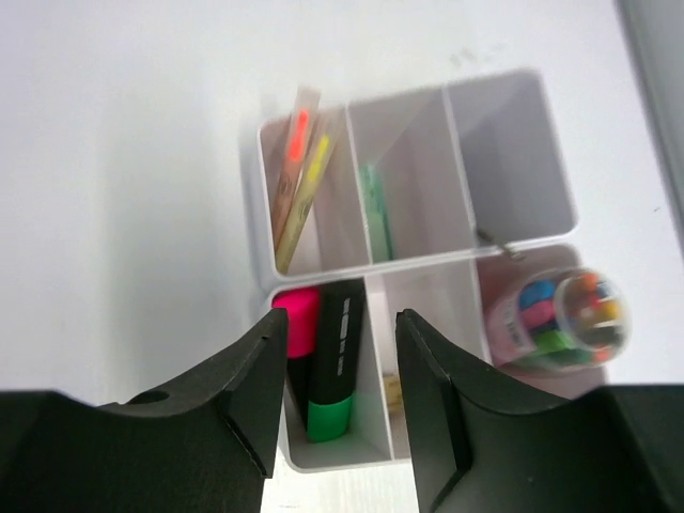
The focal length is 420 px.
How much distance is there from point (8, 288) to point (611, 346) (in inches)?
12.50

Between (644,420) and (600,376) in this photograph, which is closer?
(644,420)

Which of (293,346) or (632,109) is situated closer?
(293,346)

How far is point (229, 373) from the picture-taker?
0.298 ft

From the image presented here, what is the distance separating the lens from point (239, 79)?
0.32m

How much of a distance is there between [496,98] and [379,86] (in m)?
0.14

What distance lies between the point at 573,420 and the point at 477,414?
0.077ft

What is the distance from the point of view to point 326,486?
276 millimetres

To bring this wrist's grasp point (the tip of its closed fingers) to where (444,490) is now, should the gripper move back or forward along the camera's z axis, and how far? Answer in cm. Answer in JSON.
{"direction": "back", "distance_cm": 6.6}

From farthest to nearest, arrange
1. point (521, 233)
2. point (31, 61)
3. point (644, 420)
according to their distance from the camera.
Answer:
point (31, 61)
point (521, 233)
point (644, 420)

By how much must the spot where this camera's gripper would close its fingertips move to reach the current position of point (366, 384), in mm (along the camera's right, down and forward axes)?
(12, 44, 76)

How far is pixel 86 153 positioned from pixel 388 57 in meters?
0.25

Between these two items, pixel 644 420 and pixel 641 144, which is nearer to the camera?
pixel 644 420

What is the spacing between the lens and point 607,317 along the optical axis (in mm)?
178

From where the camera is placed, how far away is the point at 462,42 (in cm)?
39.4

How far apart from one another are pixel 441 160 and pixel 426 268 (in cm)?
6.2

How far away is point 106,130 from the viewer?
27.8cm

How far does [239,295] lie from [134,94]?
0.16m

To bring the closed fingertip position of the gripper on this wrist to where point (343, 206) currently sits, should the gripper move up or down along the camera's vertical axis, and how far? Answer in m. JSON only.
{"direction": "up", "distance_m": 0.054}

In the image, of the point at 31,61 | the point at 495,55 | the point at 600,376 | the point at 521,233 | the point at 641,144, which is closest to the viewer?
the point at 600,376

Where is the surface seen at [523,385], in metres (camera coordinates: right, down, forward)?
(0.035, 0.025, 0.084)

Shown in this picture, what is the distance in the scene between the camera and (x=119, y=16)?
0.30 m

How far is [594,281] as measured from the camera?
0.597 feet

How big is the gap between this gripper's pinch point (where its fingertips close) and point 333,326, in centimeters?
7.0

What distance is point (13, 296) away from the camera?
0.797ft

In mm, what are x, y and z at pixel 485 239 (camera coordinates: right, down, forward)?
(69, -11, 214)

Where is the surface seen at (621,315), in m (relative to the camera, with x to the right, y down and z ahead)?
(0.118, 0.024, 0.181)
